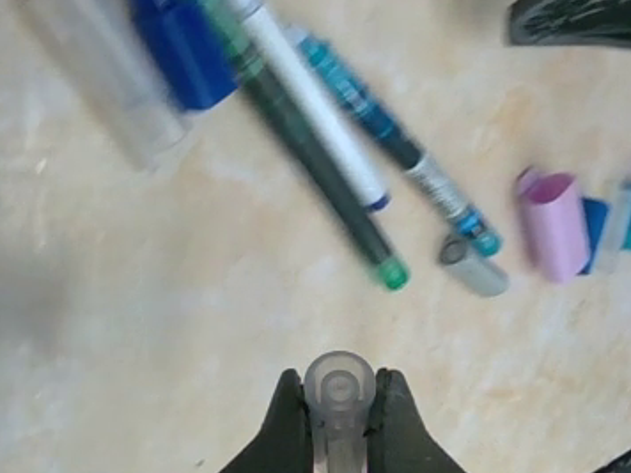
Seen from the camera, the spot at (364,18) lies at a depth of 22.3 centimeters.
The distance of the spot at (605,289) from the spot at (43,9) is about 28.9 centimeters.
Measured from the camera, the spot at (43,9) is 15.6 centimeters away.
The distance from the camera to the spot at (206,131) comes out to 19.1 centimeters.
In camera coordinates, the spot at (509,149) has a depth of 28.6 centimeters.
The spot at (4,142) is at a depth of 15.7 centimeters.
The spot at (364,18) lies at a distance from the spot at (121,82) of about 8.4 centimeters.
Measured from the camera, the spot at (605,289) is 36.0 centimeters away.
